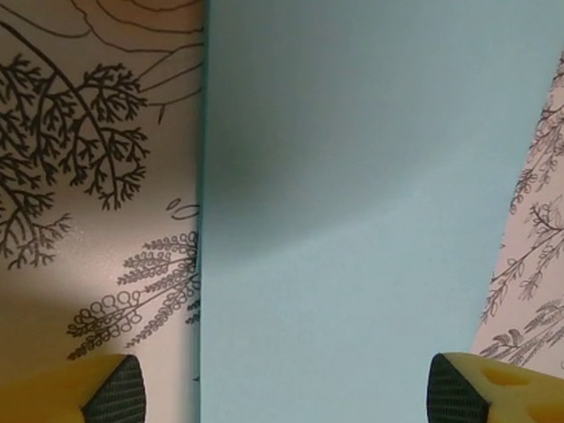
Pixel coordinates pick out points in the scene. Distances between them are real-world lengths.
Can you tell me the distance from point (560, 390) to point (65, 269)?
0.077m

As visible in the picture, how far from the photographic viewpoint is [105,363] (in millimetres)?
85

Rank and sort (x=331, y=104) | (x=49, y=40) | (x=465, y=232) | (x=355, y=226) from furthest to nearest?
(x=465, y=232)
(x=355, y=226)
(x=331, y=104)
(x=49, y=40)

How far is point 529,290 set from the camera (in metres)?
0.193

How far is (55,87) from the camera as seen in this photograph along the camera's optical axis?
0.071m

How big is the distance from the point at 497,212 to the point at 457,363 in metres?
0.082

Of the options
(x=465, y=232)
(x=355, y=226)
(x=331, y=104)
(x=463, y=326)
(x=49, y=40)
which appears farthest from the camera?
(x=463, y=326)

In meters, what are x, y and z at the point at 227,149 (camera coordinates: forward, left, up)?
(0.091, 0.010, 0.011)

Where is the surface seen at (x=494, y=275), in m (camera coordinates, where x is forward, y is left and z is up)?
(0.171, -0.069, -0.021)

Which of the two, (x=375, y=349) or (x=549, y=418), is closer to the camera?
(x=549, y=418)

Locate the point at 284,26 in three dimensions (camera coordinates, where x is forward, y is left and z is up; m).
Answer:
(0.086, 0.000, 0.031)

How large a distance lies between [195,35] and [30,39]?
0.077 ft

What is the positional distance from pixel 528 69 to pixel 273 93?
76 millimetres

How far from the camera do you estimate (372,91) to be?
104mm

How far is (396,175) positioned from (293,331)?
0.144 ft

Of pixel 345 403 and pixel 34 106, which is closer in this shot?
pixel 34 106

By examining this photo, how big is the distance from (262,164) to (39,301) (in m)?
0.044

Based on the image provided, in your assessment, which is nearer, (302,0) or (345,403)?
(302,0)

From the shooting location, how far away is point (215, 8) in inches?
3.07

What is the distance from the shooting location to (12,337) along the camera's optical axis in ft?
0.278

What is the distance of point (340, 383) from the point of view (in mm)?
148

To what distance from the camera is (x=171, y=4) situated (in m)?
0.074

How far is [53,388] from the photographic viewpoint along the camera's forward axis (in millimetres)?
77
